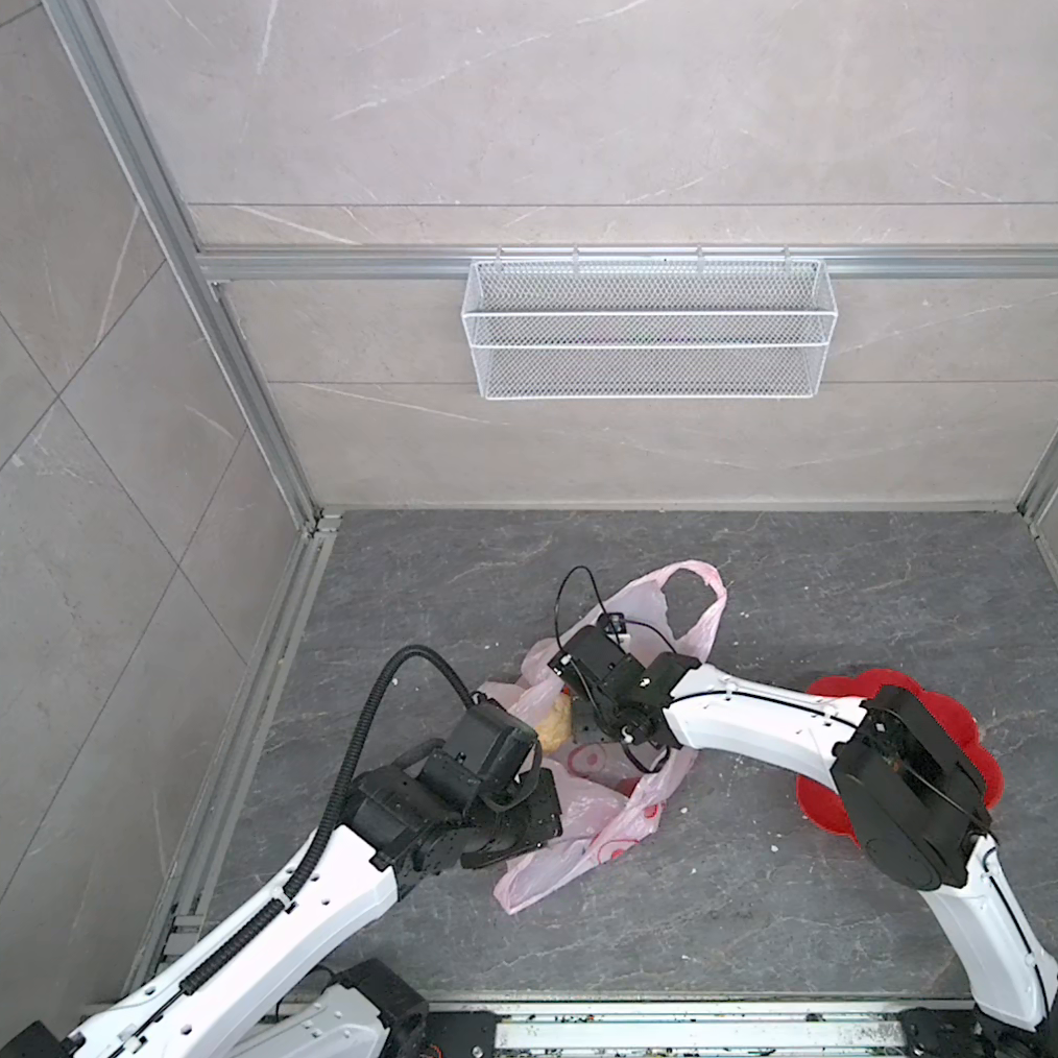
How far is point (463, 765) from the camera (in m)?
0.594
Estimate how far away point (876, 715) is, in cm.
57.5
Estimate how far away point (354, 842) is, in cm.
51.6
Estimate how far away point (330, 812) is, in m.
0.527
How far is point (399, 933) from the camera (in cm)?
82.7
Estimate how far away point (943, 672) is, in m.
1.039
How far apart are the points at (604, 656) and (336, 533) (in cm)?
67.1
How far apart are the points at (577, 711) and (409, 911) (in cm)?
28.7
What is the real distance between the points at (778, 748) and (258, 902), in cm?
37.9
